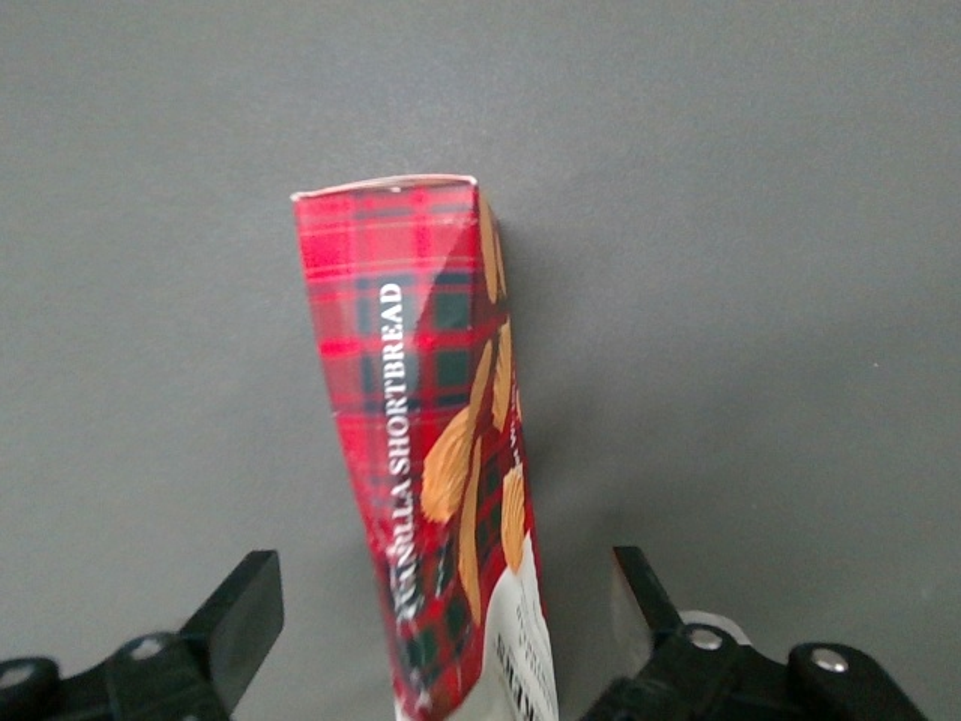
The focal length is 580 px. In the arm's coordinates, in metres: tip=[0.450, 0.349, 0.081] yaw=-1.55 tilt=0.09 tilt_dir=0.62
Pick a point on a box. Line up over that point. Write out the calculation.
Box: pixel (428, 451)
Where the gripper would land: (441, 554)
Error right in the picture: about 0.002 m
Error up in the picture: about 0.038 m
Picture right, in the arm's axes = (cos(yaw), sin(yaw)) = (cos(-1.55), sin(-1.55)) = (0.021, -1.000)
Picture up, in the arm's axes = (-sin(yaw), cos(yaw)) = (1.000, 0.021)
Move = error right * picture right + error up * picture up = 0.002 * (0.021, -1.000) + 0.038 * (1.000, 0.021) = (0.038, -0.001) m
Target = tip + move = (0.450, 0.349) + (0.038, -0.001) = (0.488, 0.348) m
Distance to move = sqrt(0.038^2 + (-0.001)^2) = 0.038 m
Lined up before moving (within 0.02 m)? 0.038 >= 0.02, so no
